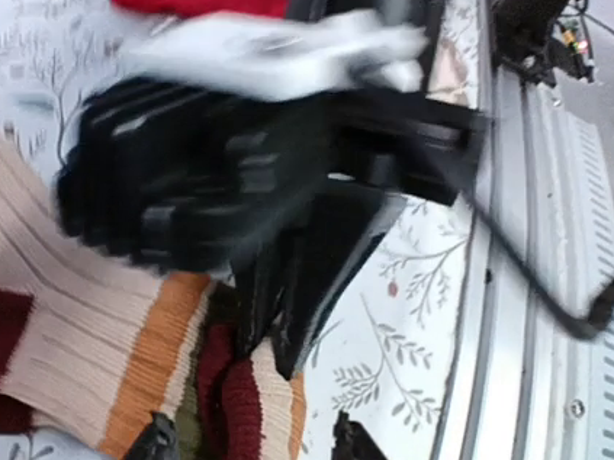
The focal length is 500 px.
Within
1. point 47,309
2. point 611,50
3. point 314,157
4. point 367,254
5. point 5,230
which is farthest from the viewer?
point 611,50

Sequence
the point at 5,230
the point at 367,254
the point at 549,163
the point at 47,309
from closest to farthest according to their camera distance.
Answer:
1. the point at 367,254
2. the point at 47,309
3. the point at 5,230
4. the point at 549,163

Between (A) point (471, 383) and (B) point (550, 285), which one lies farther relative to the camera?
(B) point (550, 285)

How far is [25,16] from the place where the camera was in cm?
27.3

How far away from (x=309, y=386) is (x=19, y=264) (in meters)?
0.133

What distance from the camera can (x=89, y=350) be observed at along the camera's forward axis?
6.37 inches

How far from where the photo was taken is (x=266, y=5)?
32.8cm

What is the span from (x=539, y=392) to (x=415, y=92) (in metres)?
0.177

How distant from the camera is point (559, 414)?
22.2cm

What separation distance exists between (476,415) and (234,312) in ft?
0.402

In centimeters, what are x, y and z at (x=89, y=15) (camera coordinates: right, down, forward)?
(-14.6, -14.5, 29.0)

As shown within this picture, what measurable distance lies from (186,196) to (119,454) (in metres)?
0.129

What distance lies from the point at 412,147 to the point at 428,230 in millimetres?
140

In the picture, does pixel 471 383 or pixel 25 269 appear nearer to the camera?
pixel 25 269

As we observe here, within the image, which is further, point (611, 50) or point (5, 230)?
point (611, 50)

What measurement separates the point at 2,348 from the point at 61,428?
3.6 centimetres

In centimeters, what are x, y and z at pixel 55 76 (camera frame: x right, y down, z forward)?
(-14.4, -8.8, 25.0)

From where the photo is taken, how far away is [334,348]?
0.211m

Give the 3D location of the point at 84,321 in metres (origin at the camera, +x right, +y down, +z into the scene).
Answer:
(-0.081, 0.035, 0.169)

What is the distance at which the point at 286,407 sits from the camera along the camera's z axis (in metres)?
0.167

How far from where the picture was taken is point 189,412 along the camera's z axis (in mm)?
165

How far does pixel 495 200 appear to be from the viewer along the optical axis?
298mm

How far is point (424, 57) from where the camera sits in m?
0.146
